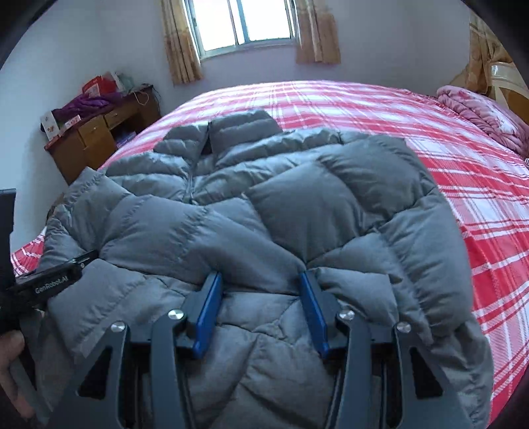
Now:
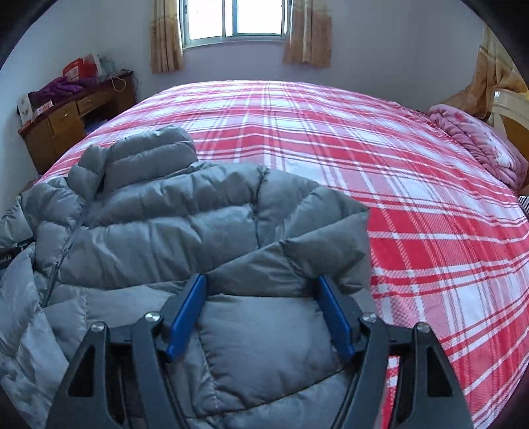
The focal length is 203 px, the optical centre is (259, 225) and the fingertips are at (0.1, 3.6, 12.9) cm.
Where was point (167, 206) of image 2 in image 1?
[286, 147]
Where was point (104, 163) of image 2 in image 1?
[205, 134]
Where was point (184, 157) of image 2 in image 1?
[275, 128]
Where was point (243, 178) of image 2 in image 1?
[329, 132]
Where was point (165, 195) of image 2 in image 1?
[283, 141]
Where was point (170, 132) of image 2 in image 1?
[260, 112]
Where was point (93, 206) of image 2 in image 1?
[201, 163]
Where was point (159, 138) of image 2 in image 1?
[254, 115]
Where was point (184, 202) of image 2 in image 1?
[298, 144]
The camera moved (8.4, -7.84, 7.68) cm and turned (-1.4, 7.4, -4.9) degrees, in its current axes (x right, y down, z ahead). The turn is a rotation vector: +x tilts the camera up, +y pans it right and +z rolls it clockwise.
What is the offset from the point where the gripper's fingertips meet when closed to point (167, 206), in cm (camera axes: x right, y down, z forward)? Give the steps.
Match in image 1: (286, 147)
Lens distortion: too large to triangulate
Depth ~ 14.1 cm
Right of the camera ~ -6.9 cm
Down from the camera ~ -1.5 cm
Offset = (right, down, depth) - fingertips = (-6.9, -1.5, 14.1) - (0.1, 3.6, 12.9) = (-7.0, -5.1, 1.2) cm
Would closing now pinch that exact spot? no
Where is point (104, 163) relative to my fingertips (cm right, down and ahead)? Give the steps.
Match in image 1: (205, 134)
Lens distortion: too large to triangulate
Depth ~ 18.8 cm
Right of the camera ~ -19.1 cm
Down from the camera ~ -7.7 cm
Offset = (right, down, depth) - fingertips = (-19.1, -7.7, 18.8) - (0.1, 3.6, 12.9) = (-19.2, -11.3, 5.9) cm
Would closing now pinch that exact spot? no
